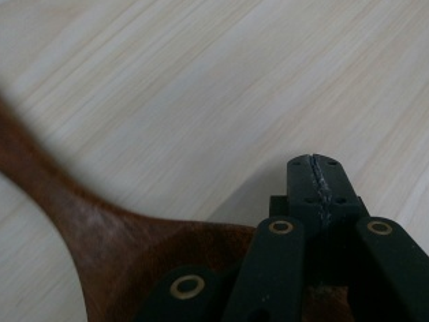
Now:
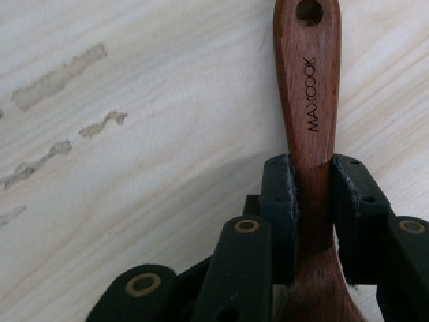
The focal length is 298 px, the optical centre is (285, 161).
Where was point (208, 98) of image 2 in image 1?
out of view
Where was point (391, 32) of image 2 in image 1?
[79, 19]
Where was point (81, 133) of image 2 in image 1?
out of view
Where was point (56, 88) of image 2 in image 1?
out of view
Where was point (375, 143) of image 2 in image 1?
[76, 124]
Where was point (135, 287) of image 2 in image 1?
on the gripper
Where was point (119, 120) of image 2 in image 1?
out of view
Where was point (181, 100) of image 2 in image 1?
out of view
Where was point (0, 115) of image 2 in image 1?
out of view
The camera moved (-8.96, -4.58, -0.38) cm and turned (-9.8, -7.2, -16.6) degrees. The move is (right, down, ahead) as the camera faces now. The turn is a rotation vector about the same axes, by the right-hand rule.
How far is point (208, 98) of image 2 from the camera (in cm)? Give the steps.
In image 1: out of view, so can't triangulate
Estimated depth ≈ 11.3 cm
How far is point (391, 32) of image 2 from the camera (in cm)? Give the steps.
In image 1: (79, 19)
Lens distortion: small
With the camera's turn undone = (79, 19) rotated by (9.8, 7.2, 16.6) degrees = (167, -89)
Parallax in x = 167 − 391 = -224 px
Pixels from centre = 167 − 285 = -118 px
Depth = (focal length × move right − pixels from centre × move ahead) / parallax = (298 × (-8.96) − (-118) × (-0.38)) / (-224) = (-2670.08 − 44.84) / (-224) = -2714.92 / (-224) = 12.1 cm
